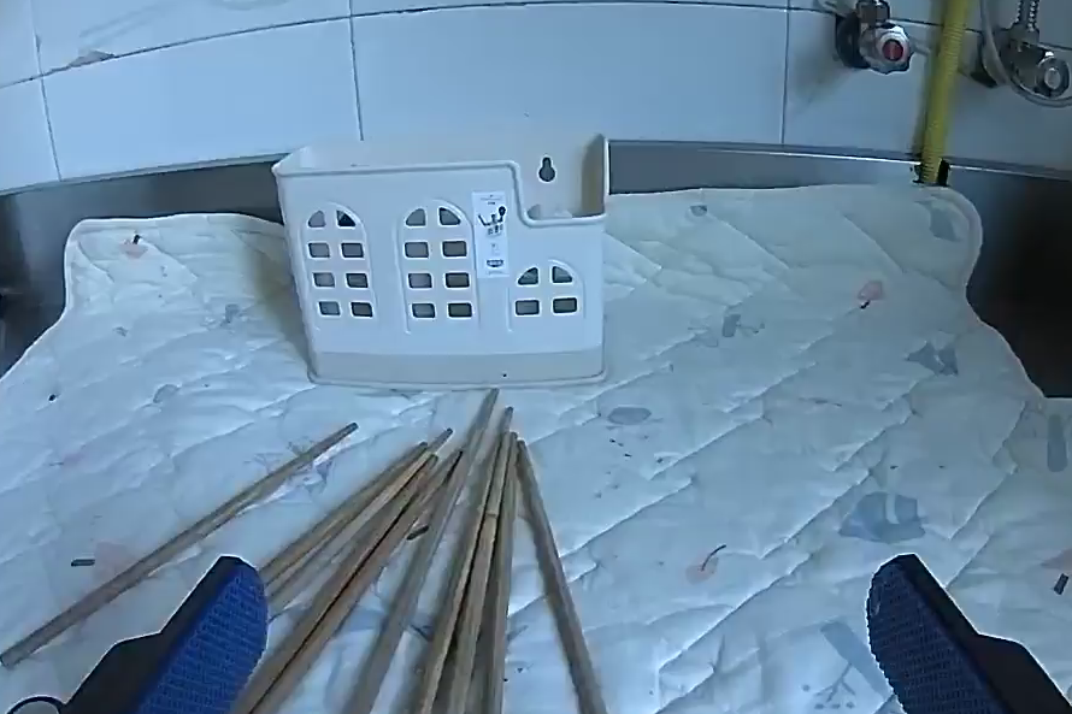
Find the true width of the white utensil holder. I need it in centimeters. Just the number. 18.7
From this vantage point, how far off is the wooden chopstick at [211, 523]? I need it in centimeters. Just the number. 34.0
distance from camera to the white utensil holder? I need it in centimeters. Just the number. 41.7
